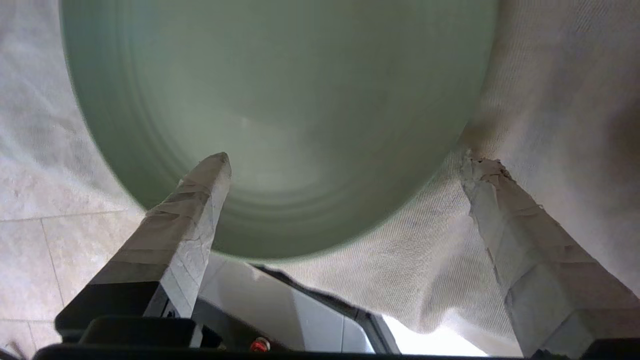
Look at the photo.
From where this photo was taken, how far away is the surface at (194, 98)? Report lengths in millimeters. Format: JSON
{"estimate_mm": 164}
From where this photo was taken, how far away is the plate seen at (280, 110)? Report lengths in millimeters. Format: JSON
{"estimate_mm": 155}
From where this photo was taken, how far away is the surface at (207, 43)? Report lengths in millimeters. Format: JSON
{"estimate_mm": 160}
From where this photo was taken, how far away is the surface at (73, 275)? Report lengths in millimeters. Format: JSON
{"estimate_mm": 993}
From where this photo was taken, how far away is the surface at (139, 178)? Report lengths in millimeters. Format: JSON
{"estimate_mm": 169}
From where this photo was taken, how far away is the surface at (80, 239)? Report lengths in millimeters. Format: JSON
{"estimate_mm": 954}
